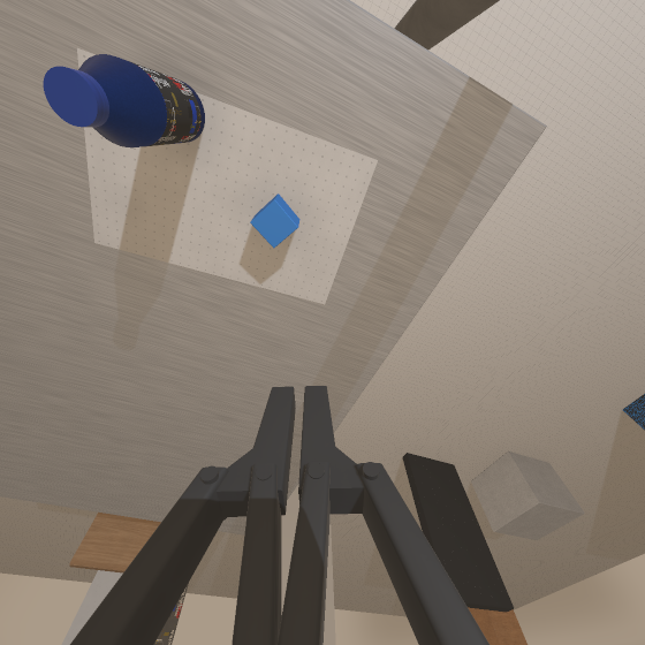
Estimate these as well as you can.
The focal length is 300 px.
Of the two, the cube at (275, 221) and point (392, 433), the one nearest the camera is the cube at (275, 221).
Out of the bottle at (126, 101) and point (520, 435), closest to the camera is the bottle at (126, 101).
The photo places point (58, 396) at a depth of 55.9 cm.
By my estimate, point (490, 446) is 200.6 cm from the camera.
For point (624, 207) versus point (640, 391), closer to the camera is point (624, 207).
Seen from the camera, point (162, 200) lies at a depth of 37.8 cm.
